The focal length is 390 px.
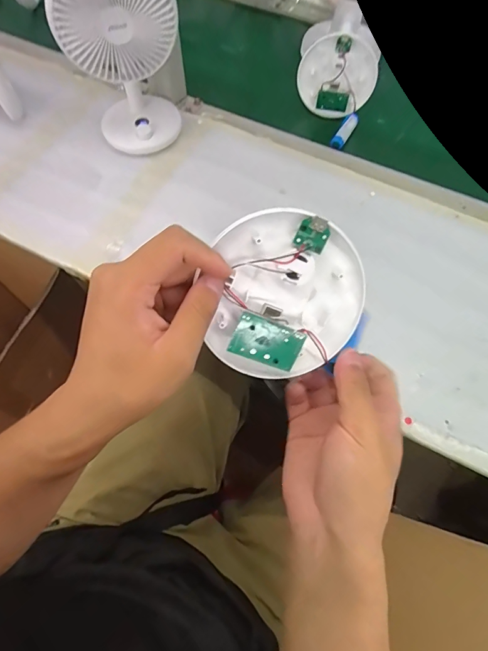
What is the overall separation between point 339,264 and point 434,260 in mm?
265

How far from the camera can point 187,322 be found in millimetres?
222

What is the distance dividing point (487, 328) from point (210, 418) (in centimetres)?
35.7

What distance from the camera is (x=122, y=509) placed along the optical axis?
459 millimetres

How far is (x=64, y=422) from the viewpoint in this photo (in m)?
0.223

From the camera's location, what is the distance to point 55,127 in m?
0.565

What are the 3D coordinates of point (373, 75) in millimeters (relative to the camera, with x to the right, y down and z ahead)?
(184, -355, 547)

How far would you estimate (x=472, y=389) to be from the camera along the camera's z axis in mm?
399

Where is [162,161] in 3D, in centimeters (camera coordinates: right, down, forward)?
(-11.5, -23.2, 54.5)

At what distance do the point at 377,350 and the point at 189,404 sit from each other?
25.5cm

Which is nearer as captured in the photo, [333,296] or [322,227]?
[322,227]

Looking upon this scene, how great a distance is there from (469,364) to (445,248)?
143 millimetres

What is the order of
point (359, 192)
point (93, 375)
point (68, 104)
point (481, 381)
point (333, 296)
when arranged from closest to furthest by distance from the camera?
point (93, 375), point (333, 296), point (481, 381), point (359, 192), point (68, 104)

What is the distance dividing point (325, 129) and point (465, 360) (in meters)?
0.419

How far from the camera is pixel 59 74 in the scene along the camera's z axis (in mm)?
639

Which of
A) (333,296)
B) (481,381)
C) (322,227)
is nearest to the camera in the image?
(322,227)

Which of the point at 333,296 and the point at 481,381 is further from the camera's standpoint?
the point at 481,381

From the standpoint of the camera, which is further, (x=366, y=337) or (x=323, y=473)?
(x=366, y=337)

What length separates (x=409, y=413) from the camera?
1.286 feet

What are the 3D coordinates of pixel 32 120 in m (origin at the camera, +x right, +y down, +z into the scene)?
(-0.321, -0.312, 0.585)

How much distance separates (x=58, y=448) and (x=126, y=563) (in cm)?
21.2

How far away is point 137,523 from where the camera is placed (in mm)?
421

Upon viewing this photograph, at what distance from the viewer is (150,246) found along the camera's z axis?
0.204 m
